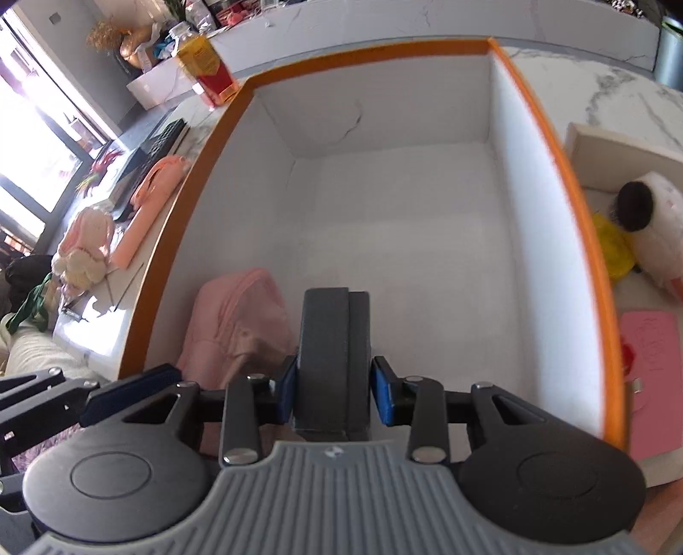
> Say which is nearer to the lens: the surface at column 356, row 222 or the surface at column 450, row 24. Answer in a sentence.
The surface at column 356, row 222 is nearer the lens.
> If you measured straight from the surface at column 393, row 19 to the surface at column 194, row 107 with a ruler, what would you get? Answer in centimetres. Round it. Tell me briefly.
Around 123 centimeters.
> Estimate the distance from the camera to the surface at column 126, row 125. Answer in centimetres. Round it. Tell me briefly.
186 centimeters or so.
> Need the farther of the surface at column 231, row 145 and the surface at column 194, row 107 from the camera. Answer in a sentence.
The surface at column 194, row 107 lies farther out.
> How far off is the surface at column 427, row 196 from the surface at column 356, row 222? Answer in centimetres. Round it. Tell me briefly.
Estimated: 6 centimeters.
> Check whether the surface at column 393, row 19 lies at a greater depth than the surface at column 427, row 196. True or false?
true
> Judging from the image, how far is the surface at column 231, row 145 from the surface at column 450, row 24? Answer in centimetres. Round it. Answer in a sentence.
That's roughly 154 centimeters.
